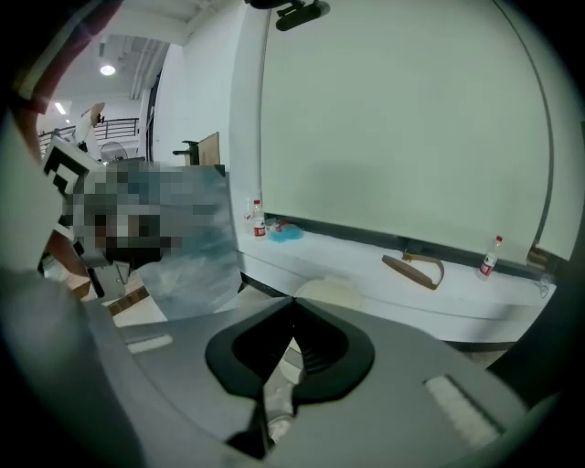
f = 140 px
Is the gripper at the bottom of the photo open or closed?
Closed, or nearly so
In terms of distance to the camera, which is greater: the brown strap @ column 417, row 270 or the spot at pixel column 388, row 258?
spot at pixel column 388, row 258
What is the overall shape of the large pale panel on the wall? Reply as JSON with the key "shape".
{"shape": "rectangular"}
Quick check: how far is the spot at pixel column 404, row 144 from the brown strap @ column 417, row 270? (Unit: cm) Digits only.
51.4
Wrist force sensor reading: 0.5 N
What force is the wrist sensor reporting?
The wrist sensor is reporting a force of 0.5 N.
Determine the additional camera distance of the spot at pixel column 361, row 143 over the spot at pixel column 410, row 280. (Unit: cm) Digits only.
7.2
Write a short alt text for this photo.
A wide-angle view past a gripper toward a white ledge with bottles and a brown strap-like object below a large pale panel.
